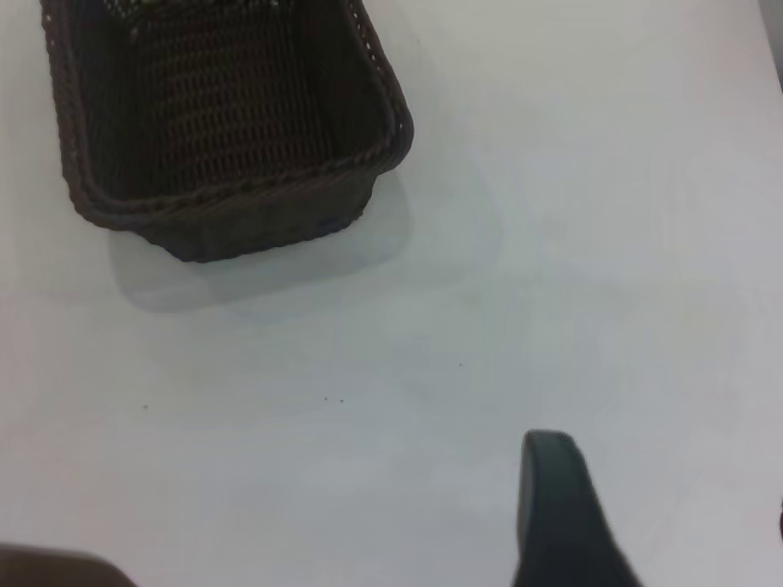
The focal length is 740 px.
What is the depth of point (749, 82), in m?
0.608
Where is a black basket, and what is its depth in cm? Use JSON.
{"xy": [220, 121], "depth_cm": 54.8}
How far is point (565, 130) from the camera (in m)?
0.575
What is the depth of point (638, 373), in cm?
47.2
